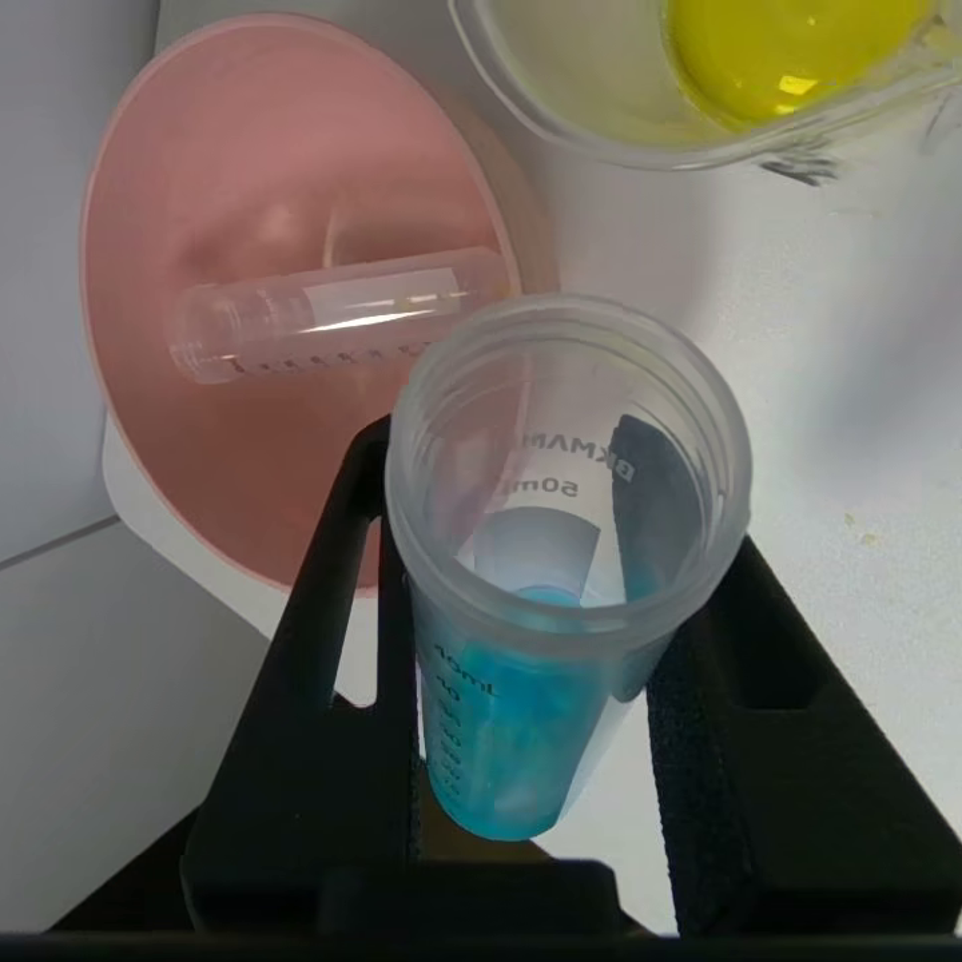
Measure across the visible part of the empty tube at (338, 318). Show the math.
Physical size ≈ 2.8 cm
Opposite edges: (331, 267), (345, 362)
Size in the image = √((345 - 331)² + (362 - 267)²) = 96 px
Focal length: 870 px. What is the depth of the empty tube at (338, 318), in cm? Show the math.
Distance from the camera = focal length · physical size / size in the image = 870 · 2.8 / 96 = 25.4 cm
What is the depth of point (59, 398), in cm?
36.0
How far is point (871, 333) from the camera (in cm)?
22.0
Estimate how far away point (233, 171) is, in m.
0.259
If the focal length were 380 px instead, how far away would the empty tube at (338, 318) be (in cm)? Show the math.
Distance from the camera = focal length · physical size / size in the image = 380 · 2.8 / 96 = 11.1 cm
